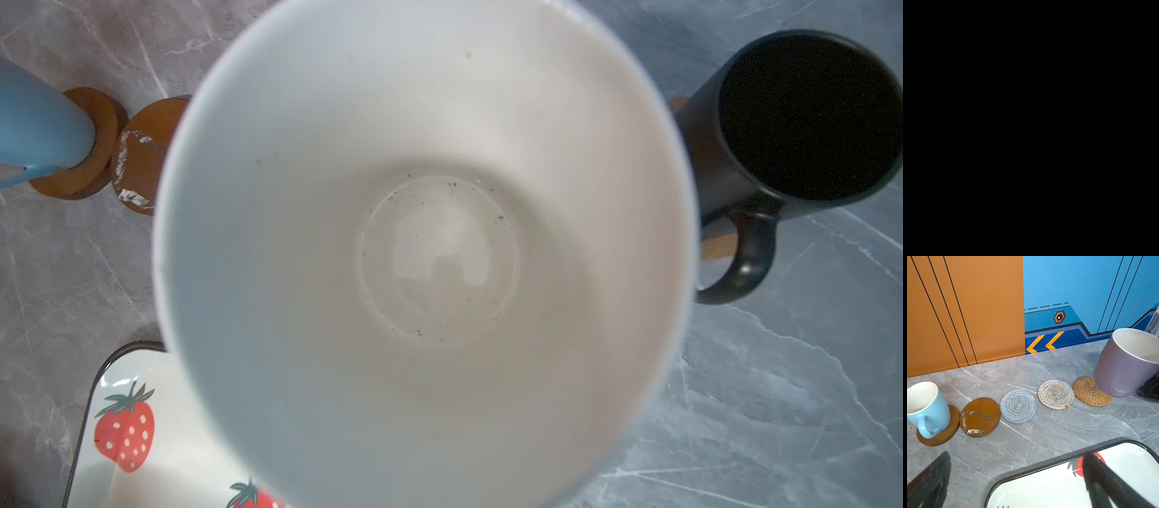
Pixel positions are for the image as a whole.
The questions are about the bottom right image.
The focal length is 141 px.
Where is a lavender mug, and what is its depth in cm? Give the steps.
Position in the image: (1126, 365)
Edge pixels: (1115, 396), (1149, 333)
Apparent span = √((1149 − 1115)² + (396 − 333)²) = 72 px
Actual span ≈ 11.7 cm
Distance = focal length × actual span / apparent span = 141 × 11.7 / 72 = 22.9 cm
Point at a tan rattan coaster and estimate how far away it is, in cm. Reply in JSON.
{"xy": [1089, 391], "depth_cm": 42.1}
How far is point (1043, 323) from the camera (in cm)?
52.8
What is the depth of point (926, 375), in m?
0.520
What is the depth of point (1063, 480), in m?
0.280
